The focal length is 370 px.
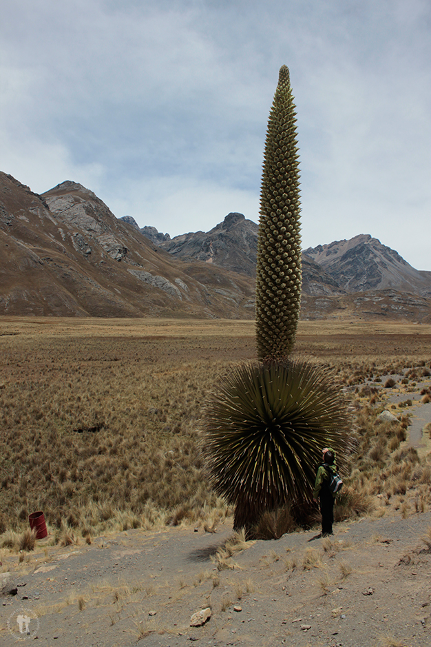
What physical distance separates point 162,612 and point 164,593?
0.61 m

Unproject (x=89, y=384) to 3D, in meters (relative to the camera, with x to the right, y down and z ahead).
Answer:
(-7.62, 3.69, 22.16)

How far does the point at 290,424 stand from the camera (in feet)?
18.8

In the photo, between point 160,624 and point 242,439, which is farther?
point 242,439

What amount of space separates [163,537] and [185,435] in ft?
22.7

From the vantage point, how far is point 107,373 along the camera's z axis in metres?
26.1

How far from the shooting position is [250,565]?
17.0 feet

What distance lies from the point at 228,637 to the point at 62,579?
145 inches

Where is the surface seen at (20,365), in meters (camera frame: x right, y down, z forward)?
(-15.48, 3.33, 29.16)

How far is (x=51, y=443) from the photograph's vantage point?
13.3m

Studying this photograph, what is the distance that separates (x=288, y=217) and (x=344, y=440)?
3.59 meters

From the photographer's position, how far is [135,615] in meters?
4.37

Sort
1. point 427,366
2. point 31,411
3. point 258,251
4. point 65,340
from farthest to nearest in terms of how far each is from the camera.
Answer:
1. point 65,340
2. point 427,366
3. point 31,411
4. point 258,251

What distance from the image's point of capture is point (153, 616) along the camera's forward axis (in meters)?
4.28

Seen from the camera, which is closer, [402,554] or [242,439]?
[402,554]

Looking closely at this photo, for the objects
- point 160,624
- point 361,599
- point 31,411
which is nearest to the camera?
point 361,599

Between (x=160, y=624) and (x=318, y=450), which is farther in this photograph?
(x=318, y=450)

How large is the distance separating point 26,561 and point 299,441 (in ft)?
18.0

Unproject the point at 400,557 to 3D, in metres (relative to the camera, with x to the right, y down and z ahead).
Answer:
(2.08, 2.62, 4.13)

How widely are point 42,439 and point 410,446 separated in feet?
40.1

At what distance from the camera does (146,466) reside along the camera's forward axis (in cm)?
1164

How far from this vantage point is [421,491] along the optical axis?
6.11 metres

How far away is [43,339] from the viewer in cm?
5303
